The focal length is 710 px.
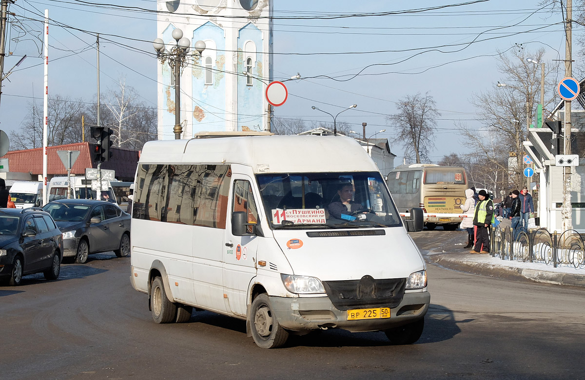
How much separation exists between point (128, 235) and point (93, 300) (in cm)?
1028

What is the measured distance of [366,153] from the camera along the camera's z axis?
875 cm

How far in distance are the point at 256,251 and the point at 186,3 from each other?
5118 centimetres

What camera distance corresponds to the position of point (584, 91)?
90.3 feet

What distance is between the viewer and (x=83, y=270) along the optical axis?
60.0ft

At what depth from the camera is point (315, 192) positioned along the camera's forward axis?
8031 millimetres

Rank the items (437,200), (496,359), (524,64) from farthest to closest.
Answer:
(524,64), (437,200), (496,359)

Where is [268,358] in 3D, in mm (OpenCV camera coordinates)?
(-240, 1711, 7188)

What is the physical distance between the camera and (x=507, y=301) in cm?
1195

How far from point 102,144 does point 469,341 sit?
57.6 feet

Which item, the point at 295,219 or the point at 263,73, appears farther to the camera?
the point at 263,73

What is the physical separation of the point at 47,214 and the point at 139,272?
23.7 ft

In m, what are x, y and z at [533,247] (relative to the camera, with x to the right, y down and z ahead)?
(5.87, 1.41, 17.28)

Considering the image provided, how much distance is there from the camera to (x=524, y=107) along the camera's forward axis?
1826 inches

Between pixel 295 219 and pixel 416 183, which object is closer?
pixel 295 219

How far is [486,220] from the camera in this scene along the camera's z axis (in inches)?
805

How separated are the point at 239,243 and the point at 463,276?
9.56 m

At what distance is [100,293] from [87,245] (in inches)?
270

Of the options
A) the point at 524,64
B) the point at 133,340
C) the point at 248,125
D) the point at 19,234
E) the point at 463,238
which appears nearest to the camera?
the point at 133,340

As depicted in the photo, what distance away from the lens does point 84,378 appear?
21.3ft

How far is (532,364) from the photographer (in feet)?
22.4

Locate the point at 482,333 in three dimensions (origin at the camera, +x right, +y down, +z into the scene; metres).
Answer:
(2.34, 1.76, 8.71)

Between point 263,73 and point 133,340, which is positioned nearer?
point 133,340
